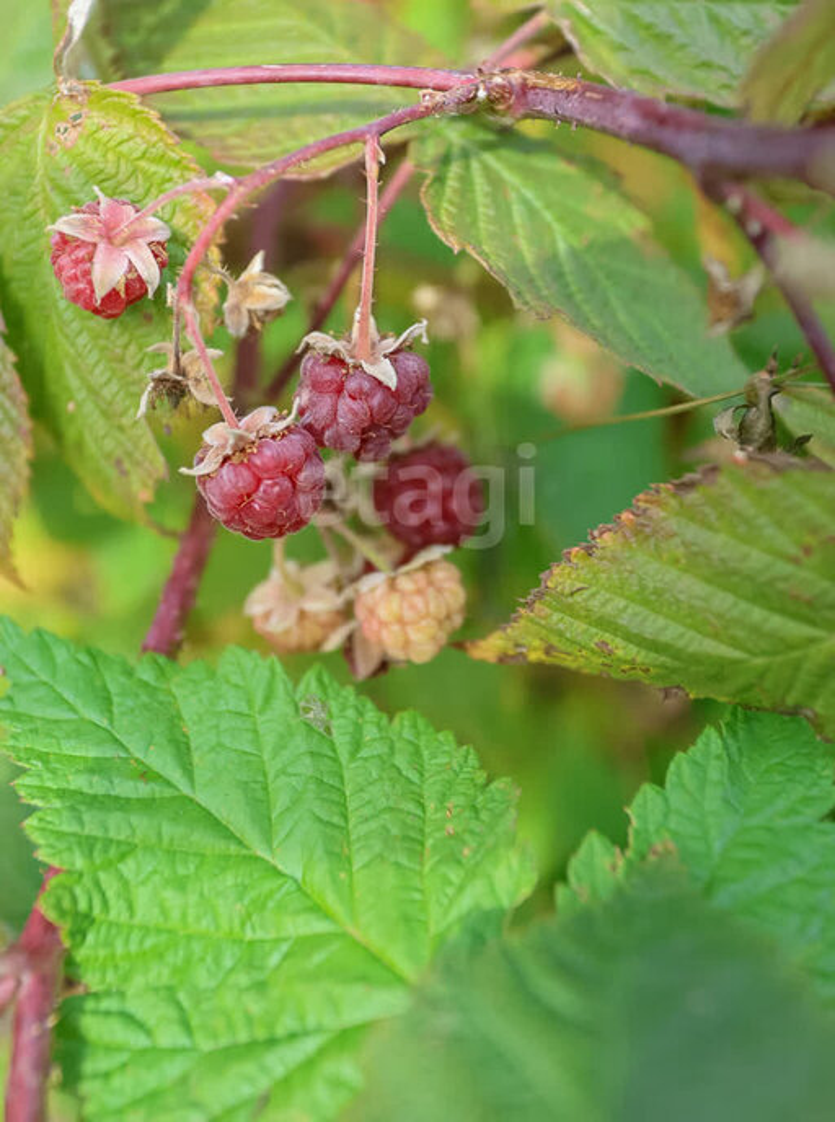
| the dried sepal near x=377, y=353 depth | 7.6 in |
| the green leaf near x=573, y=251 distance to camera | 8.5 in |
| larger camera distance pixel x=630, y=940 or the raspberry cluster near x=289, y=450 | the raspberry cluster near x=289, y=450 |
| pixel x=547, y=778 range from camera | 11.5 in |
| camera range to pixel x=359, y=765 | 7.6 in |
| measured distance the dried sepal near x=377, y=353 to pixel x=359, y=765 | 2.0 in |
